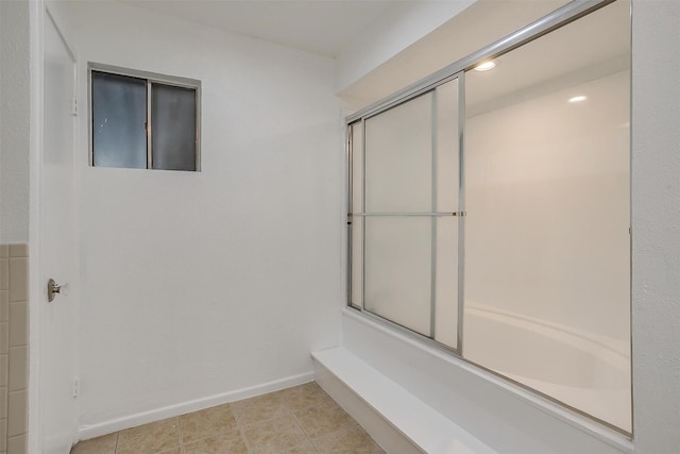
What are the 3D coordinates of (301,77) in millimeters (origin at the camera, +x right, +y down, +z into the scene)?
(-292, -1127, 2555)

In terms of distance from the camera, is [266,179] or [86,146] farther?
[266,179]

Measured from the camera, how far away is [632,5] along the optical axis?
1.05 meters

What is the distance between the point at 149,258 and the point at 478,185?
274cm

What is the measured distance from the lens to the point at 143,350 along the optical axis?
208 cm

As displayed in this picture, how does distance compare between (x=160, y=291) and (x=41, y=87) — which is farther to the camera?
(x=160, y=291)

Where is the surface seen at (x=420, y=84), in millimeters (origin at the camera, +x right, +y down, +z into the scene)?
(465, -826, 1970)

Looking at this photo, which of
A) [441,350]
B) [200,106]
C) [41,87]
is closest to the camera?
[41,87]

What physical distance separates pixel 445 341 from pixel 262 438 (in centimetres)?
118

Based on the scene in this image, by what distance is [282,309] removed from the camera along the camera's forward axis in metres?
2.50

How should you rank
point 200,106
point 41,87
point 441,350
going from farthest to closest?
point 200,106 → point 441,350 → point 41,87

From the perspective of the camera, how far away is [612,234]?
7.63 feet

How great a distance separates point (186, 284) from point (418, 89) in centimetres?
188

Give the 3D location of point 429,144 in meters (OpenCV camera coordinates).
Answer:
(0.53, -0.49, 1.99)

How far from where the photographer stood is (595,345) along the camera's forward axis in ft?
7.63

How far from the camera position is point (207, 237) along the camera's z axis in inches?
88.4

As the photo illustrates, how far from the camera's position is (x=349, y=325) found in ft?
8.66

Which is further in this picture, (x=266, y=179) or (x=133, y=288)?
(x=266, y=179)

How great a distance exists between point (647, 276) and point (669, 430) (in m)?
0.42

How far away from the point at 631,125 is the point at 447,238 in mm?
988

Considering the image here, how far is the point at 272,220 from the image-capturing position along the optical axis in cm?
245

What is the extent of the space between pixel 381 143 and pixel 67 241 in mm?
1937

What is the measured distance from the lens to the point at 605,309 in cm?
235
